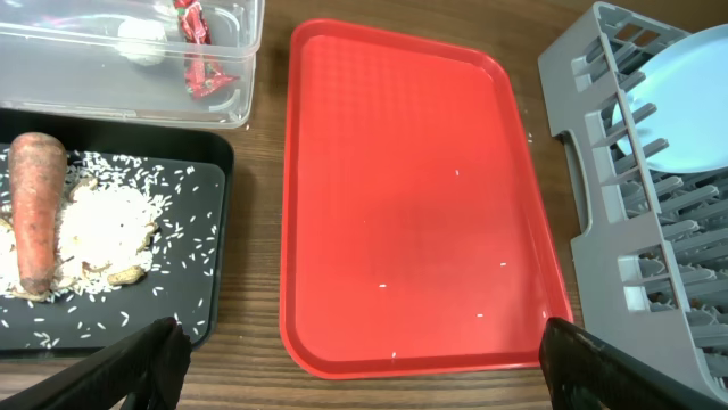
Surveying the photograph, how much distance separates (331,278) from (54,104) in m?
0.30

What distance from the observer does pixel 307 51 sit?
44.6cm

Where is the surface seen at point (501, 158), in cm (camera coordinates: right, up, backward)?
(17.1, 6.0, -46.2)

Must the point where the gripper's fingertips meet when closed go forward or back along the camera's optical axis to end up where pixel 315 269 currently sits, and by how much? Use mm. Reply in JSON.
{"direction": "forward", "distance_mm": 247}

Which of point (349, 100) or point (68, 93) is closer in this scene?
point (68, 93)

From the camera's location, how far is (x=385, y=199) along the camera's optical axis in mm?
392

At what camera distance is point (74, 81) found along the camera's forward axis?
31.8cm

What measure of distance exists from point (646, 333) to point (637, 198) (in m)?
0.14

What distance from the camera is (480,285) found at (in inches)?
15.07

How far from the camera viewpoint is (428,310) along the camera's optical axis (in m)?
0.36

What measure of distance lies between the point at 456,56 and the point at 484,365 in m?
0.40

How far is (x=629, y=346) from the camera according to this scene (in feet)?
1.16

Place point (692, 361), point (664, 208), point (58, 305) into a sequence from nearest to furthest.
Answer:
point (58, 305), point (692, 361), point (664, 208)

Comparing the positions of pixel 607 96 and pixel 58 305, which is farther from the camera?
pixel 607 96

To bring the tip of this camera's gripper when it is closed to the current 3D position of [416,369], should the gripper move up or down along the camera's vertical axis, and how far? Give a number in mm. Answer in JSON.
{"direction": "down", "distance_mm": 108}

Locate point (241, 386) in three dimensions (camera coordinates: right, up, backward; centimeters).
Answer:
(-9.8, -14.3, -29.1)

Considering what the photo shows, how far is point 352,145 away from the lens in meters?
0.41

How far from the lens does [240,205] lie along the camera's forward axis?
0.35 metres

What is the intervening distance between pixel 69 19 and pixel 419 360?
485 millimetres

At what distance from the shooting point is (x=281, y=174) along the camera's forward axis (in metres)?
0.37

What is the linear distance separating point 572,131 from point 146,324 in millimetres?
515

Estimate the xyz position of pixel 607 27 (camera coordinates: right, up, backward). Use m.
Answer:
(0.346, 0.253, -0.518)

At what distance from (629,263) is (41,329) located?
51.9 cm

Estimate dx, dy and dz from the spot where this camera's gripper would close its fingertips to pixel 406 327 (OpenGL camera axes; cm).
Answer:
(4.0, -7.9, -24.8)

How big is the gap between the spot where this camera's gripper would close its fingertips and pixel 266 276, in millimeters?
252

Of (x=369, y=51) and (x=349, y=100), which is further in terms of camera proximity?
(x=369, y=51)

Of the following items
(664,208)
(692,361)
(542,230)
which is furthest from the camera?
(664,208)
